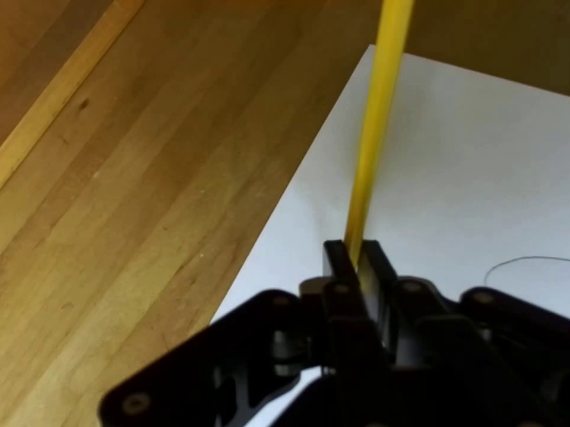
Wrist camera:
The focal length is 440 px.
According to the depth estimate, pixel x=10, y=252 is 0.29 meters from the camera.
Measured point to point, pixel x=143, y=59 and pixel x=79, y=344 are 0.19 meters apart.
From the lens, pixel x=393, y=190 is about 0.22 meters away.
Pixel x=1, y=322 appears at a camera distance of 0.27 meters.
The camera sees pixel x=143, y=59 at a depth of 0.31 meters.
